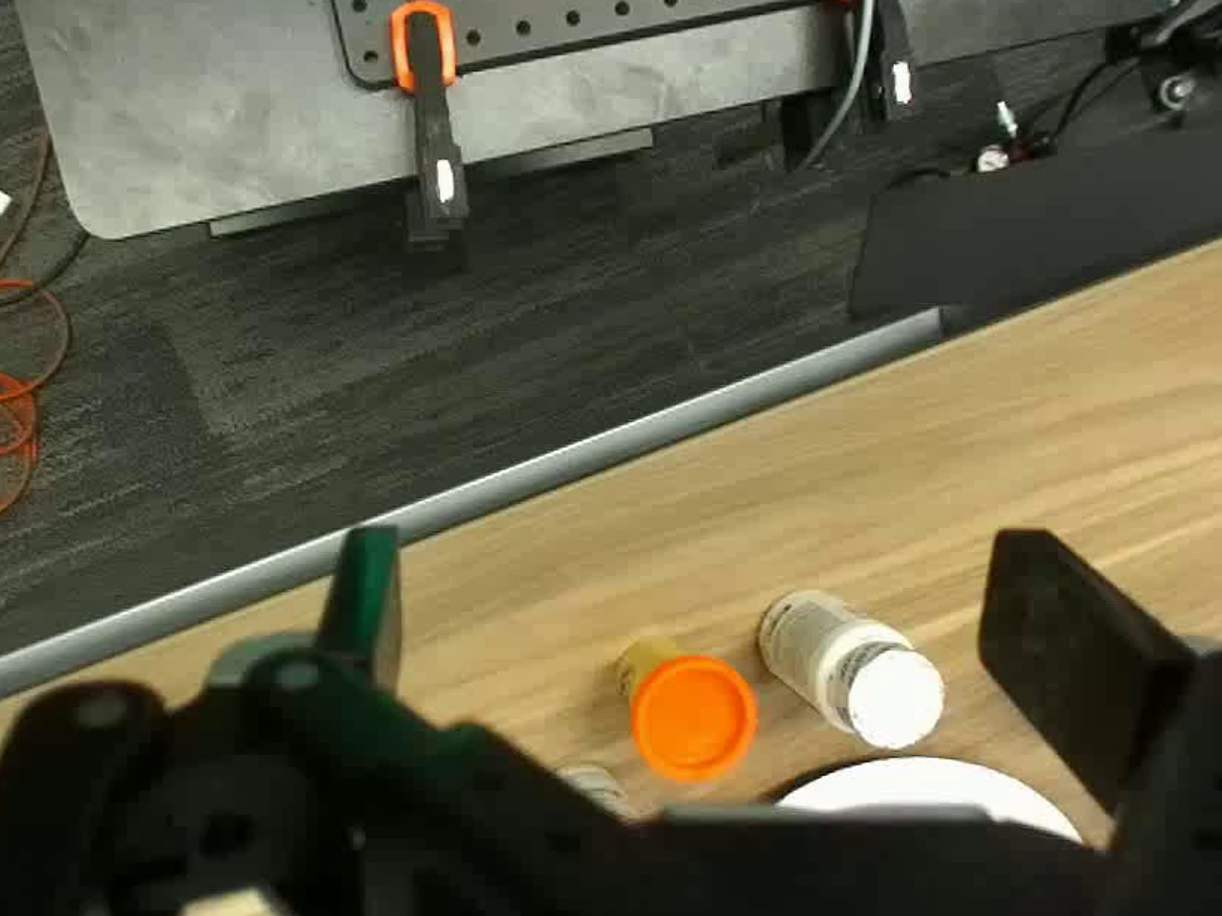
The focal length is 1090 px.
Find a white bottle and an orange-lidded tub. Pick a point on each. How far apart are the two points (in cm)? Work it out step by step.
White bottle: pixel (849, 670), depth ≈ 43.0 cm
Orange-lidded tub: pixel (694, 716), depth ≈ 44.7 cm
Gap across the image ≈ 6.2 cm
Depth gap = 44.7 − 43.0 = 1.7 cm
Distance = √(gap across the image² + depth gap²) = √(6.2² + 1.7²) = 6.4 cm
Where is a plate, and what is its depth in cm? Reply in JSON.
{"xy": [940, 783], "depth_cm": 49.6}
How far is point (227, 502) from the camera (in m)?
1.546
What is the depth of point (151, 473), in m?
1.530
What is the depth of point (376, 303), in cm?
155.2
